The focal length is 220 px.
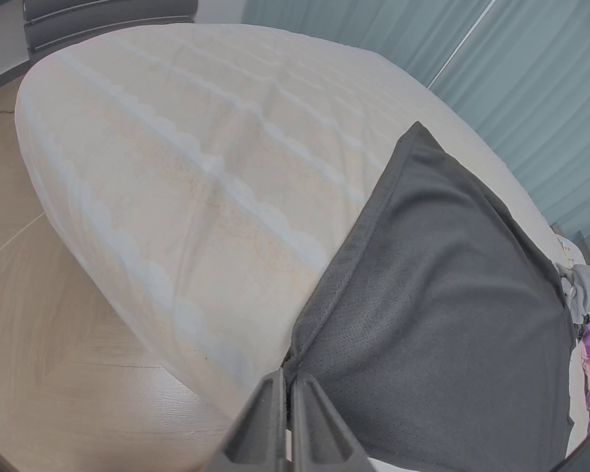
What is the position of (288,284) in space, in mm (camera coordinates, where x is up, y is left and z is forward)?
(-26, 4, 121)

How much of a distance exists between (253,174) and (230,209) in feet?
0.114

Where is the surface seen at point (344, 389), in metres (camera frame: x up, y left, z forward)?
(-0.079, -0.026, 0.099)

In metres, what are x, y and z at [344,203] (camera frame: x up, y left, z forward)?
(0.025, -0.038, 0.172)

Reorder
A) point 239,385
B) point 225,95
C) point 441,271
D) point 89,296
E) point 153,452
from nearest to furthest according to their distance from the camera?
point 239,385, point 441,271, point 225,95, point 153,452, point 89,296

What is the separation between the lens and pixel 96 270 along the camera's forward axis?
0.427 feet

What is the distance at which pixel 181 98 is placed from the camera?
17.3 cm

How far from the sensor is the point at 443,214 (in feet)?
0.718

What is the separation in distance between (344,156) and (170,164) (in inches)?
5.98

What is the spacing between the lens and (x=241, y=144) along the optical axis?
16.5 cm

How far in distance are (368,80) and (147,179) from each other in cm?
51.8

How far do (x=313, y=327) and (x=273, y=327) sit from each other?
20 millimetres

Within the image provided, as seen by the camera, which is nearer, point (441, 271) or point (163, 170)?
point (163, 170)

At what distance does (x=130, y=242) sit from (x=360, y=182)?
18.2 centimetres

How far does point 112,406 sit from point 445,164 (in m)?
0.737

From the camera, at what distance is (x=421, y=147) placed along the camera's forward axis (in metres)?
0.282

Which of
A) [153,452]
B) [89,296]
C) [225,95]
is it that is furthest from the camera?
[89,296]

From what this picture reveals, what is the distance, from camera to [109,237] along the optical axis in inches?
4.26

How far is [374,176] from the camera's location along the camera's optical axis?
212 mm

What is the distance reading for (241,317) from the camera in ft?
0.347

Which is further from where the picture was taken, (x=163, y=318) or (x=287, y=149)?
(x=287, y=149)

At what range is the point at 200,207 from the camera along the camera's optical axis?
4.95 inches
